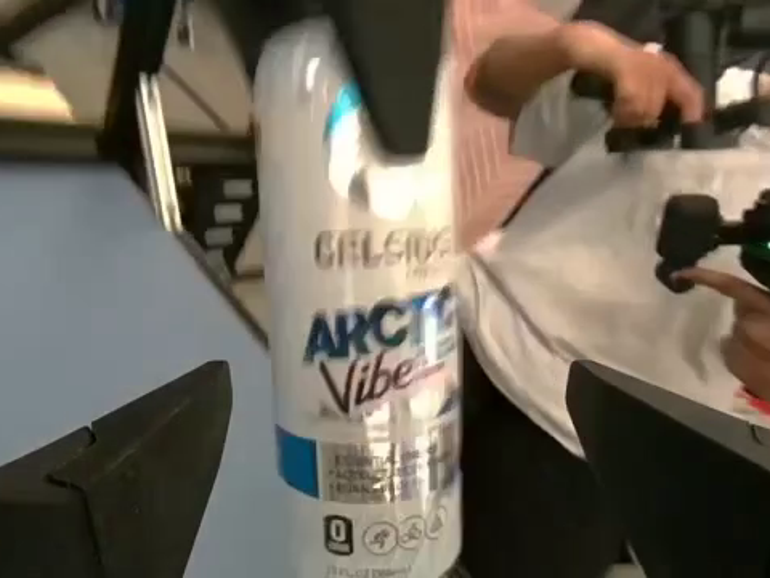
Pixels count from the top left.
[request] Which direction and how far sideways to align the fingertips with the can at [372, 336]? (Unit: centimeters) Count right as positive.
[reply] -0.6
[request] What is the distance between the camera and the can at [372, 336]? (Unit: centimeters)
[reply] 10.6
